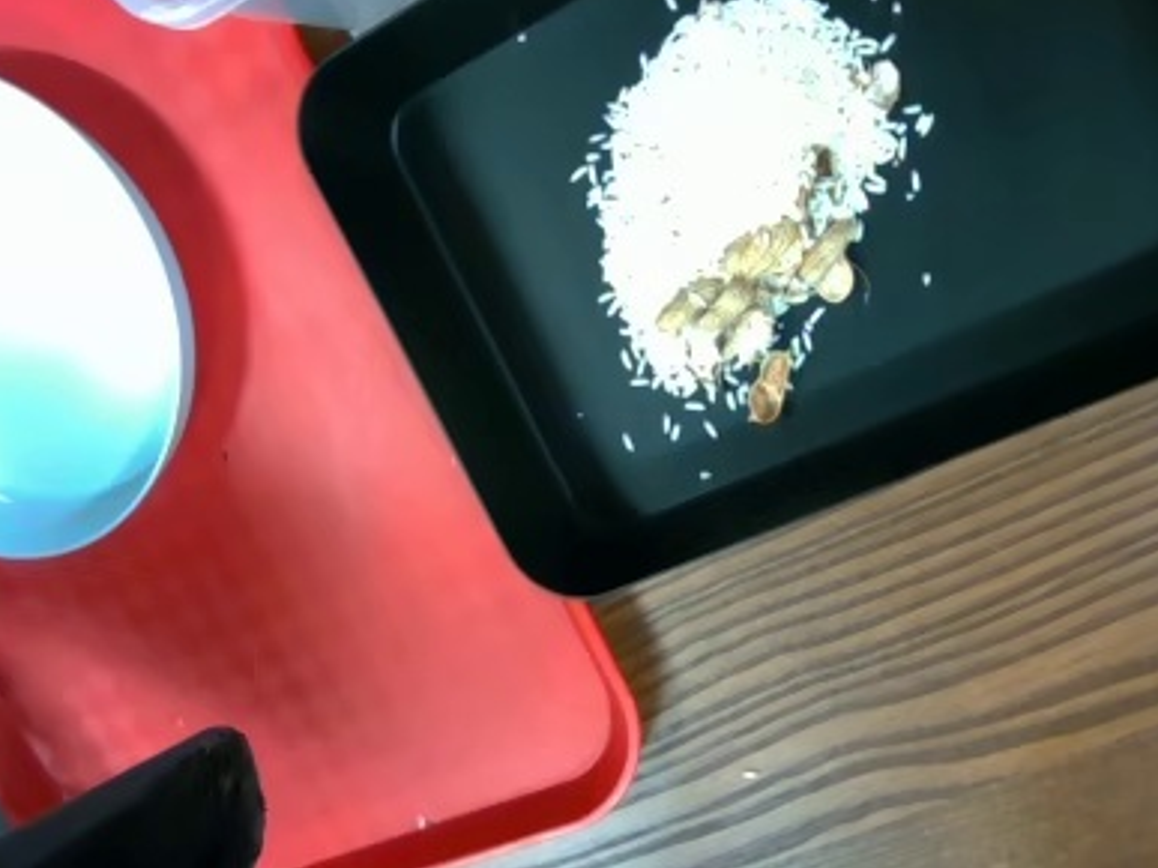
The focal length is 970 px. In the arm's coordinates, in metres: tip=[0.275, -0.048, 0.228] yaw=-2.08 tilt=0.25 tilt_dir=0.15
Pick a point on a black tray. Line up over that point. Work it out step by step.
Black tray: at (1135, 225)
Where the gripper would land: (837, 370)
Gap right in the picture ≈ 0.089 m
Gap up in the picture ≈ 0.048 m
Picture right, in the arm's axes = (cos(yaw), sin(yaw)) = (cos(-2.08), sin(-2.08)) = (-0.487, -0.873)
Picture up, in the arm's axes = (-sin(yaw), cos(yaw)) = (0.873, -0.487)
Move = gap right × picture right + gap up × picture up = 0.089 × (-0.487, -0.873) + 0.048 × (0.873, -0.487) = (-0.001, -0.101) m
Goal = tip + move = (0.275, -0.048) + (-0.001, -0.101) = (0.274, -0.149) m
Distance to move = √((-0.001)² + (-0.101)²) = 0.101 m
Lined up already (within 0.02 m)? 0.101 ≥ 0.02, so no
